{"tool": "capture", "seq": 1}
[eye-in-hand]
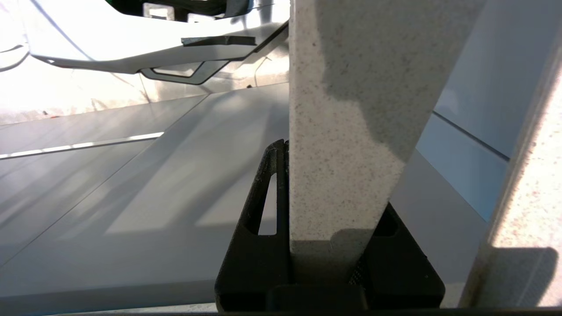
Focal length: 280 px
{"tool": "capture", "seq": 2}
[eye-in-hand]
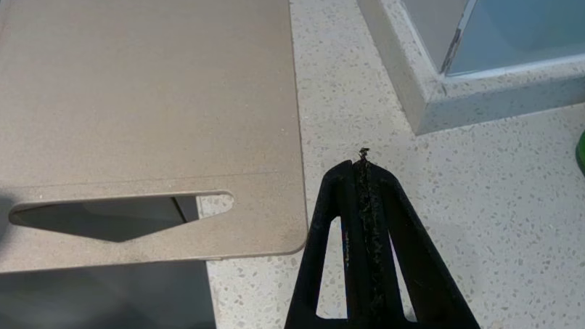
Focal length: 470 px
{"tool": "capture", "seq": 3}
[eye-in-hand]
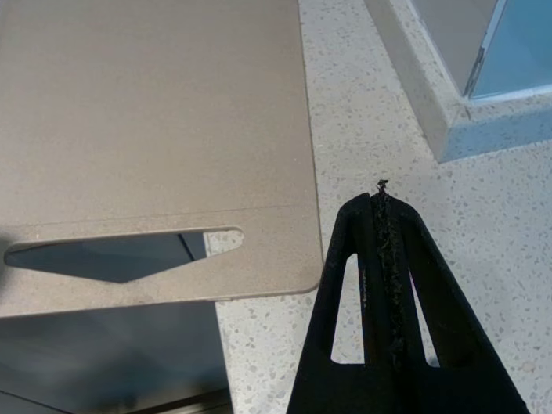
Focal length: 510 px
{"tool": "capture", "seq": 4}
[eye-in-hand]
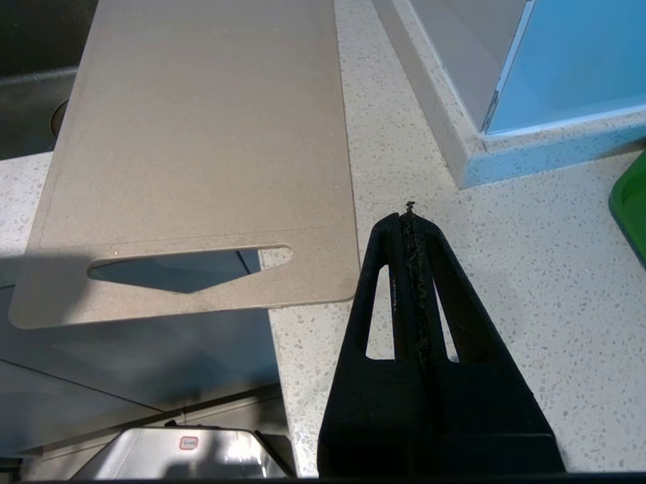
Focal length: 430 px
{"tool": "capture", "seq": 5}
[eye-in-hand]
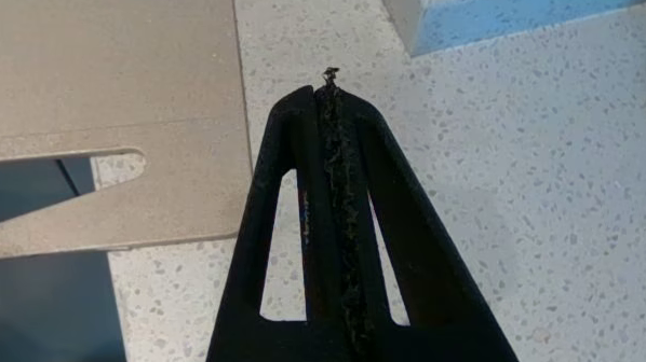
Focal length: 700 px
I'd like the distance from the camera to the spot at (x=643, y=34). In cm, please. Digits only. 39.1
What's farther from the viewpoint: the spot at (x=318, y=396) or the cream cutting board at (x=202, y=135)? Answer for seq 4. cream cutting board at (x=202, y=135)
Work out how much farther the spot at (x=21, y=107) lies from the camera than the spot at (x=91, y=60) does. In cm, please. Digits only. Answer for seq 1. 33.2
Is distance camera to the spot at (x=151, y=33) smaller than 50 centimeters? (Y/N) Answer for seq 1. N.
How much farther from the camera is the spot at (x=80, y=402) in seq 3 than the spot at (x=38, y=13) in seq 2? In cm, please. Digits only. 46.0
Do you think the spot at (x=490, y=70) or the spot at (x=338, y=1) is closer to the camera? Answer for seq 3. spot at (x=490, y=70)
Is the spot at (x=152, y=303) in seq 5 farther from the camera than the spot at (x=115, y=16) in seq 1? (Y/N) N.
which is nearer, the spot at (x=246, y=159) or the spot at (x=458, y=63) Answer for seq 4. spot at (x=458, y=63)
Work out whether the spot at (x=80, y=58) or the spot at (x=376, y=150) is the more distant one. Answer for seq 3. spot at (x=80, y=58)
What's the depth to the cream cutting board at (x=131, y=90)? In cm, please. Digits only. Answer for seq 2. 38.4
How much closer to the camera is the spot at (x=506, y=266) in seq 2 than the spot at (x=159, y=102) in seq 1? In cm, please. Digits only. 58.9
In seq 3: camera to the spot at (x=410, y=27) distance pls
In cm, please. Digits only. 36.0
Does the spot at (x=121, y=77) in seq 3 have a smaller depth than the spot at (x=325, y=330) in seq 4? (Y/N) N.
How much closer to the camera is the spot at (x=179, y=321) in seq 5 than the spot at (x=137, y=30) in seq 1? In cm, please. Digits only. 33.7
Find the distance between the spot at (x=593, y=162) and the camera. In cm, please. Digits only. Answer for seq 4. 36.3
